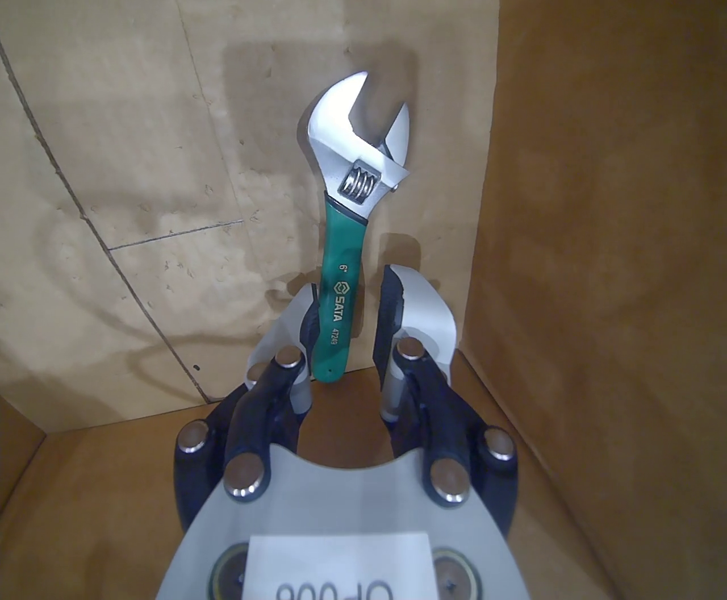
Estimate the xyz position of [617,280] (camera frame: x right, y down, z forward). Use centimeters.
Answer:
(7.9, -0.3, 7.5)

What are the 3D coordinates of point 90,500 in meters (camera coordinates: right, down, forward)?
(-0.141, 0.114, 0.133)

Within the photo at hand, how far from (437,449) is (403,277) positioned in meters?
0.068

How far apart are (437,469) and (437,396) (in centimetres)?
2.1

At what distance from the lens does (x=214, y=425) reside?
0.242 ft

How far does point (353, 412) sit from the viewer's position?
0.525 feet

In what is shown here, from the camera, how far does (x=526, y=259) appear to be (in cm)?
11.1

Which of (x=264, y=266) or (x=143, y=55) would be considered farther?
(x=264, y=266)

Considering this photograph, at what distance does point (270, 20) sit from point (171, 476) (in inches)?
8.38

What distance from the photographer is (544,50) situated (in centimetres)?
8.0

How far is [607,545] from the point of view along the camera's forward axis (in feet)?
0.296

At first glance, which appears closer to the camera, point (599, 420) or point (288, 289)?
point (599, 420)

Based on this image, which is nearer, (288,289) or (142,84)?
(142,84)

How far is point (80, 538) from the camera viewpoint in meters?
0.118

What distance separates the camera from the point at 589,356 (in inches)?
3.50

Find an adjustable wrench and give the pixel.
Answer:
(346, 238)

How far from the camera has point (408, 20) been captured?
0.092 metres

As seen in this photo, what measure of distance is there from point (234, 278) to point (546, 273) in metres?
0.137
